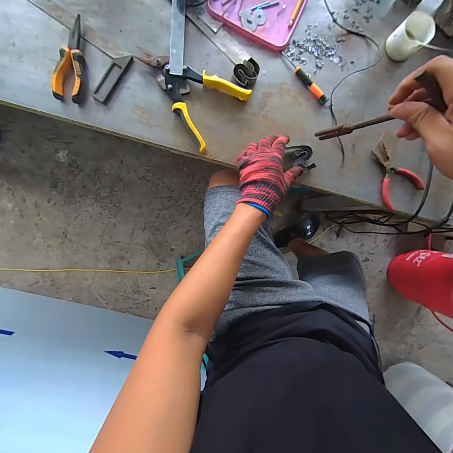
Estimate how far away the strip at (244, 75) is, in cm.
47.5
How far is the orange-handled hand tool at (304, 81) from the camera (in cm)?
49.3
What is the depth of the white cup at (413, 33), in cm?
49.0
